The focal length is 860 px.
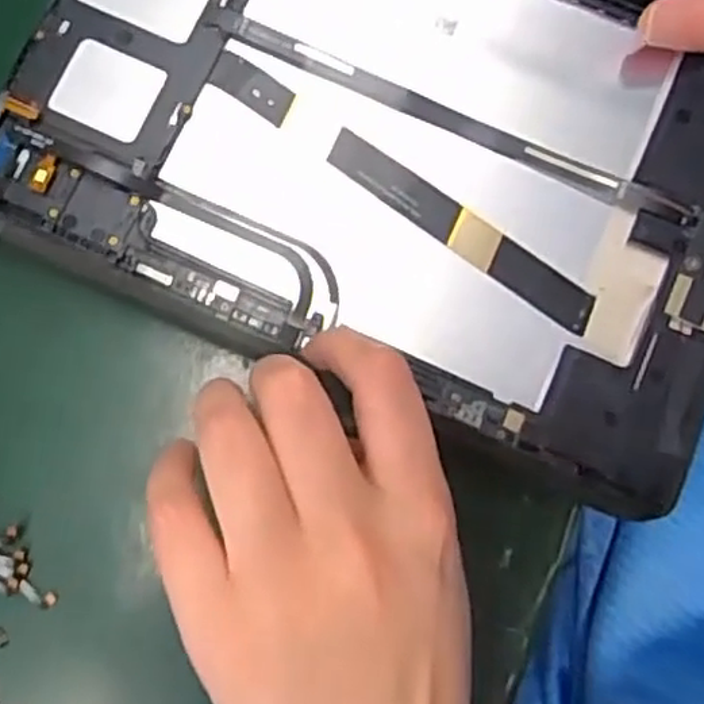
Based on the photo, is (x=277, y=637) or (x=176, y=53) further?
(x=176, y=53)

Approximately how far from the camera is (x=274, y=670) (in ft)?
0.686

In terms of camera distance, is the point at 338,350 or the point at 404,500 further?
the point at 338,350

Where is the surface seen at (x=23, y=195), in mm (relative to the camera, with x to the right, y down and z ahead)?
(-106, -51, 266)

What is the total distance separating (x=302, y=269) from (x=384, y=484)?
86 mm

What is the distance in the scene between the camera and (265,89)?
0.923 ft

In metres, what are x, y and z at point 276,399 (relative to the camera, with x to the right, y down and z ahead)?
(-0.020, 0.012, 0.222)

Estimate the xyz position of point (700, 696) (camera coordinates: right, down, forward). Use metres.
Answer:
(0.128, 0.127, 0.340)

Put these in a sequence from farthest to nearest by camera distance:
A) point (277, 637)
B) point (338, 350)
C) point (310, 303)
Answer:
point (310, 303) → point (338, 350) → point (277, 637)

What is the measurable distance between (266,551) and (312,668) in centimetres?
2.9

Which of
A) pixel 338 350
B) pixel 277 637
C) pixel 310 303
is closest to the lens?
pixel 277 637

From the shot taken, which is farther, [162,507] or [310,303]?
[310,303]

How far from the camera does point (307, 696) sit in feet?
0.690

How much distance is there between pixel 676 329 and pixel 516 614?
104 millimetres

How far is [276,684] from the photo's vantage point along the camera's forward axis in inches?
8.26

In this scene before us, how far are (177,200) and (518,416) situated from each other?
0.416 ft

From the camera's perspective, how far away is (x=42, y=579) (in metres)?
0.274

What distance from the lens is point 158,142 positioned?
0.899 feet

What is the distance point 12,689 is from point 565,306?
0.701ft

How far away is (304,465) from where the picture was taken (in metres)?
0.215

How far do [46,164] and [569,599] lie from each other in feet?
1.028

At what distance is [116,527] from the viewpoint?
0.907 feet

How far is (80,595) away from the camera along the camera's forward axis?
0.273 meters
